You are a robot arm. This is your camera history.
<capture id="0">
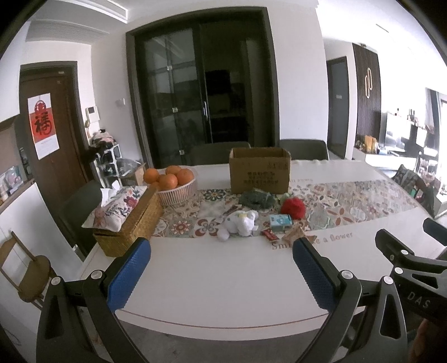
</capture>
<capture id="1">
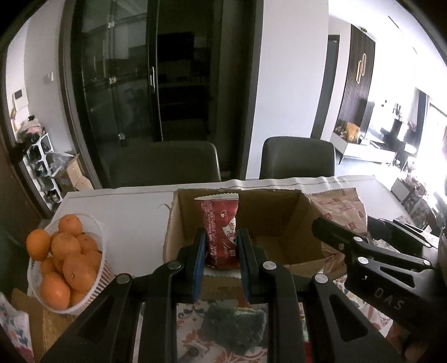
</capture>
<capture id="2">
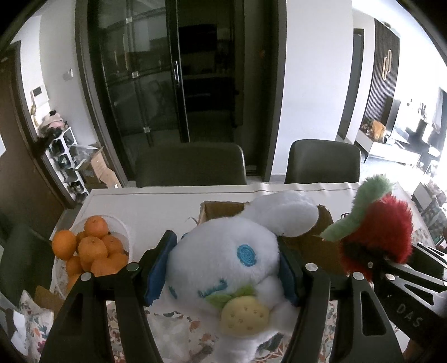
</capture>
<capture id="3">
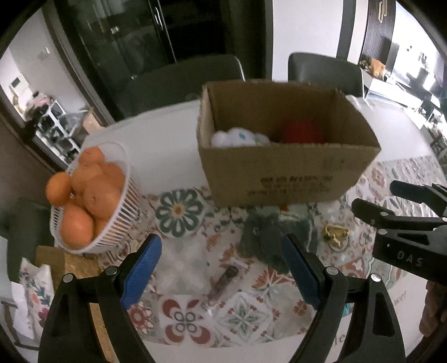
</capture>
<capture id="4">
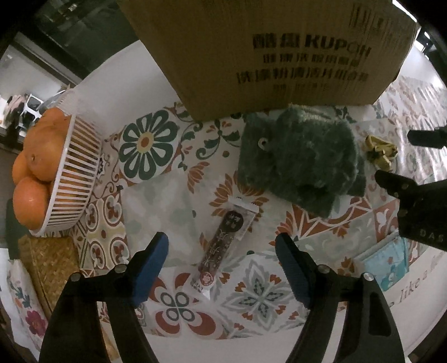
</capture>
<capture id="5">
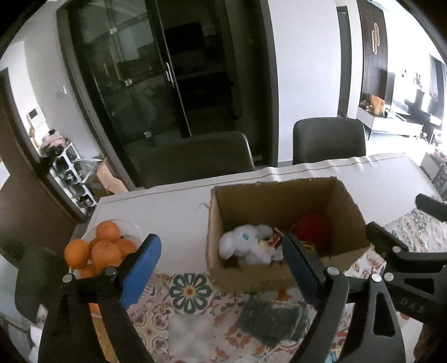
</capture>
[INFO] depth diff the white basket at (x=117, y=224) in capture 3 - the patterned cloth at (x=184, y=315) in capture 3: 3.3 centimetres.
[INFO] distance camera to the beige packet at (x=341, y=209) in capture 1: 12.6 centimetres.
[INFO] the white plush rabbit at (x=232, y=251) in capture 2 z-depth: 8.2 centimetres.
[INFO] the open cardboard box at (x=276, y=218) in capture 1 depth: 34.2 centimetres.
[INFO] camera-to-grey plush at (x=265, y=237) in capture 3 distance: 24.0 centimetres.
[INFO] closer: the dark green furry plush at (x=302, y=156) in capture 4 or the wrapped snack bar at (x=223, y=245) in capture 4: The dark green furry plush.
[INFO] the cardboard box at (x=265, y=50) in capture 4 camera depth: 8.7 centimetres.
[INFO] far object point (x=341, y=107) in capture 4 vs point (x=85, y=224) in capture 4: Point (x=85, y=224) in capture 4.
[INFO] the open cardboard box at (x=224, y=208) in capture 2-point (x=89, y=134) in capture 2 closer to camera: The open cardboard box at (x=224, y=208) in capture 2.
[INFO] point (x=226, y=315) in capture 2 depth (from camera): 7.0 centimetres.
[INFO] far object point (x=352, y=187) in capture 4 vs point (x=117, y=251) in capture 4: Point (x=117, y=251) in capture 4.
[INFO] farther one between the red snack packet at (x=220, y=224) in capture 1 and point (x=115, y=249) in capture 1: Point (x=115, y=249) in capture 1.
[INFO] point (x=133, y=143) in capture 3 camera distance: 41.4 centimetres.
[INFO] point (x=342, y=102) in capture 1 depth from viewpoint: 194.0 centimetres.
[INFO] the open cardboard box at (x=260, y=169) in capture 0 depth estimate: 63.5 centimetres.
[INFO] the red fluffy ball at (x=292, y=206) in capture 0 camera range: 51.1 centimetres.
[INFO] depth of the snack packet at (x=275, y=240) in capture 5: 34.0 centimetres.
